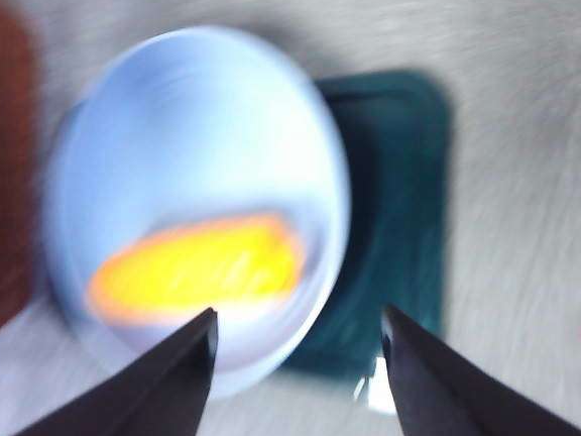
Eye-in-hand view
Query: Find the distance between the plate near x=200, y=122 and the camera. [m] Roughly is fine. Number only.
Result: 0.27
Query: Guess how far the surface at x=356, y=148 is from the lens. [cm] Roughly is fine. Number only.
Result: 23
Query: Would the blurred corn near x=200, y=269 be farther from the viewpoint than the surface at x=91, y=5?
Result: nope
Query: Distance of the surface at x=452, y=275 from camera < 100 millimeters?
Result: nope
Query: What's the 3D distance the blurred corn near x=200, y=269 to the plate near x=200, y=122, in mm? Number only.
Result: 98
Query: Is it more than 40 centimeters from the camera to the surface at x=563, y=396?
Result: nope
